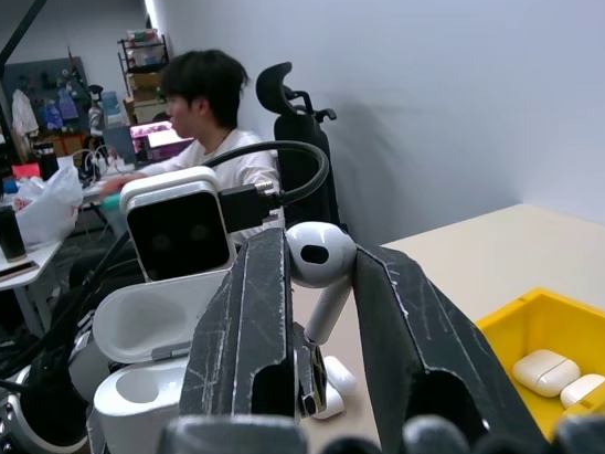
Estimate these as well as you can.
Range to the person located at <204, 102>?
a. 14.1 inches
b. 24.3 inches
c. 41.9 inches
c
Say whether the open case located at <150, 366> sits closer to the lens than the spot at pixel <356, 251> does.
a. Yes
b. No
b
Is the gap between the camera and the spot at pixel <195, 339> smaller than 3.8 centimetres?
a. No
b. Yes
a
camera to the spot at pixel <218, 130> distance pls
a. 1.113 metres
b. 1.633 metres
a
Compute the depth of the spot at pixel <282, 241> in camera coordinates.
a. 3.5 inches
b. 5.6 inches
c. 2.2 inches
a
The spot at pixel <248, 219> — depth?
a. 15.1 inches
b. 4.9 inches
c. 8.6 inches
c
